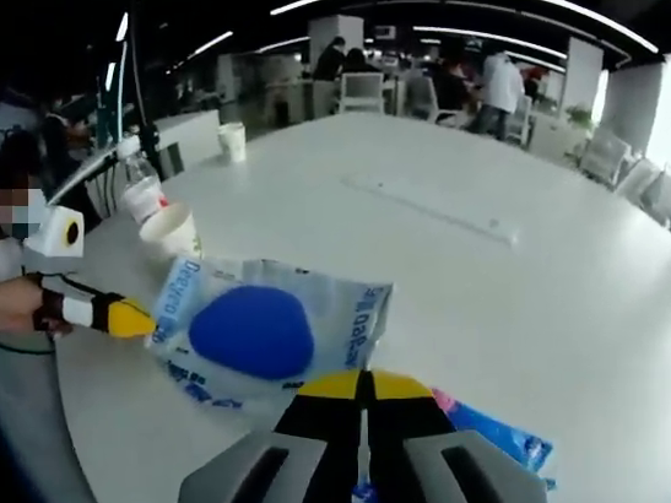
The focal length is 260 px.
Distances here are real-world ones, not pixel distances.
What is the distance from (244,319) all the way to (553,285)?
34.8 cm

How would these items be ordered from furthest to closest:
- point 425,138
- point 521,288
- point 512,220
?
point 425,138 → point 512,220 → point 521,288

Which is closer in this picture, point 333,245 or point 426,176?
point 333,245

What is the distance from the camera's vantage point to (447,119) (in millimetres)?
2115

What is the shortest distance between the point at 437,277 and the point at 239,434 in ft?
0.80

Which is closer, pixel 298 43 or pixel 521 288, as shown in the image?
pixel 521 288

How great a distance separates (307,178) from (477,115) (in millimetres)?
2407

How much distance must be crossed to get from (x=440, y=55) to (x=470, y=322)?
332.9 centimetres

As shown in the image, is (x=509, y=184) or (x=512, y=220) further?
(x=509, y=184)

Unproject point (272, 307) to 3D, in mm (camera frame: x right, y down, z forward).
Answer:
(-56, 49, 221)

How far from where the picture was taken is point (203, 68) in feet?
10.69

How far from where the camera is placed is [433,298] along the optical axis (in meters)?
0.24

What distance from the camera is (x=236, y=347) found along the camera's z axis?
0.635 ft

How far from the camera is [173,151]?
1553mm

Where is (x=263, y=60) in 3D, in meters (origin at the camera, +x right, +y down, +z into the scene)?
(-1.418, -3.482, 3.698)

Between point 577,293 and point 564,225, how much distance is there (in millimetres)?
183

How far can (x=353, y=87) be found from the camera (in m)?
2.32

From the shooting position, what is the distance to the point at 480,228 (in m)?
0.33

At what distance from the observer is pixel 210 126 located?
1.70 metres

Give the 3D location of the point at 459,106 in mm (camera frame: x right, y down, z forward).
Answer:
(1190, -1460, 2073)

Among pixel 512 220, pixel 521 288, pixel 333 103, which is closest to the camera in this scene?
pixel 521 288

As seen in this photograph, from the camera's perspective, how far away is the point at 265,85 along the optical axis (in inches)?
156.45

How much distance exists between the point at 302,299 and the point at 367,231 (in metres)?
0.15
